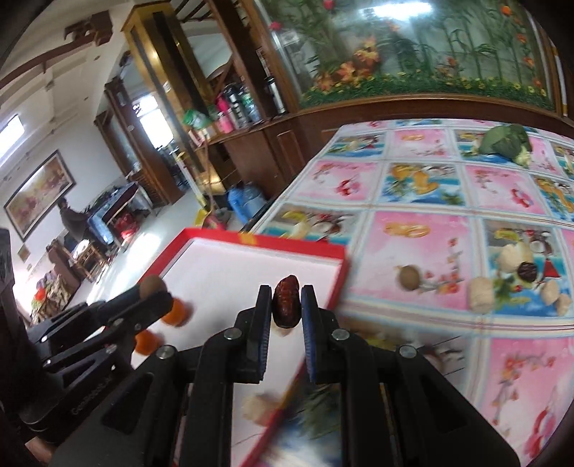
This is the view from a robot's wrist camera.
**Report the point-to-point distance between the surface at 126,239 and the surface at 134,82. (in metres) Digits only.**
2.94

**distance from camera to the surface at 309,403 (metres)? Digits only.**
0.13

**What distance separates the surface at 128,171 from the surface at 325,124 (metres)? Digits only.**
4.33

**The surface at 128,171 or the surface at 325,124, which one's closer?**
surface at 325,124

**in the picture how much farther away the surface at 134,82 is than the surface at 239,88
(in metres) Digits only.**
1.19

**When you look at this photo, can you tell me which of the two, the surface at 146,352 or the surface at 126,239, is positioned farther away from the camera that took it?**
surface at 126,239

